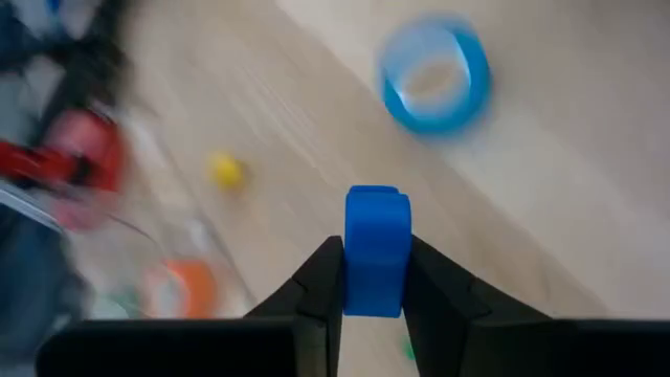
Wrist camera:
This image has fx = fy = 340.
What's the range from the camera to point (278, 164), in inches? Approximately 11 inches.
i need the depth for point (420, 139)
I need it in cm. The camera is 22 centimetres from point (420, 139).
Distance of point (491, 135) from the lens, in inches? Looks like 8 inches.
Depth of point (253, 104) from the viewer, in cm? Depth: 30 centimetres.
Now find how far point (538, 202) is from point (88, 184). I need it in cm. I'd say 44 centimetres.
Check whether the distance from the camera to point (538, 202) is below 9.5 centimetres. no
